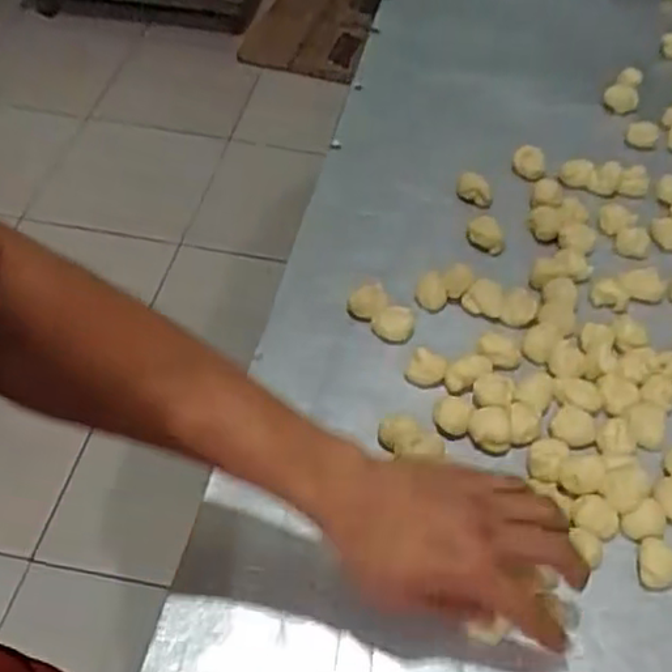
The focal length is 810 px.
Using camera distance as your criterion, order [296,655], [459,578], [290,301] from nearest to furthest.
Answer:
[459,578] → [296,655] → [290,301]

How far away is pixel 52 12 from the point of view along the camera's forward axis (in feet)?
8.533

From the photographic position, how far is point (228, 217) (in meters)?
1.977

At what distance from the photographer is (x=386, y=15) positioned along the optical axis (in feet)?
3.566

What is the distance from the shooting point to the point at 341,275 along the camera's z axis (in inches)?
29.37

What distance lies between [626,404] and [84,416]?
1.384 ft

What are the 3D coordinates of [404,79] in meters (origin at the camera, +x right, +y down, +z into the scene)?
(0.086, -0.312, 0.985)

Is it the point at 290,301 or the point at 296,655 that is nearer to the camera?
the point at 296,655

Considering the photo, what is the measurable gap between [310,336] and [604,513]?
0.279m

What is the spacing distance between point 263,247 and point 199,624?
1.428 meters

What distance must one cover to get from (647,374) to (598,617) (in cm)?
21.4

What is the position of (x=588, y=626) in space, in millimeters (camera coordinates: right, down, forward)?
(175, 200, 547)

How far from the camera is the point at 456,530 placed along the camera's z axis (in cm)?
48.0

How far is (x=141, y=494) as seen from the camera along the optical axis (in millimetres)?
1090

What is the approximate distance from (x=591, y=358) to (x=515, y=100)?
0.367m

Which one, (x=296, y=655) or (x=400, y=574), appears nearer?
(x=400, y=574)

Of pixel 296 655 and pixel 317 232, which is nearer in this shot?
pixel 296 655

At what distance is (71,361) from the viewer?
427 mm

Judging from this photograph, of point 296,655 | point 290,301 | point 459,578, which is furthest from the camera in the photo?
point 290,301

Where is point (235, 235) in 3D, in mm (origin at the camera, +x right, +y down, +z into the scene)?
(-231, -237, 1945)

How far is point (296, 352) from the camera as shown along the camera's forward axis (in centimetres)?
69.1

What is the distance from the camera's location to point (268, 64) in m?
2.565

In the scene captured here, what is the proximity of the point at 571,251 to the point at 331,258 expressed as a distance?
0.762ft
